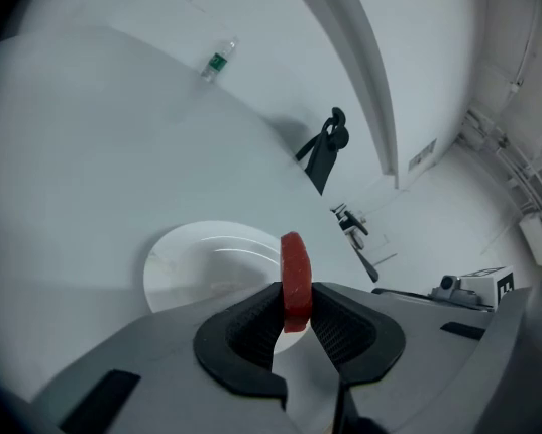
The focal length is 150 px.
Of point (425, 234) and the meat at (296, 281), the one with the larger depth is point (425, 234).
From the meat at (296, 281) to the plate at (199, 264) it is 69 mm.
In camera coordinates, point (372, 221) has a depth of 2229 mm.
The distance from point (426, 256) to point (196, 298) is 2821 mm.
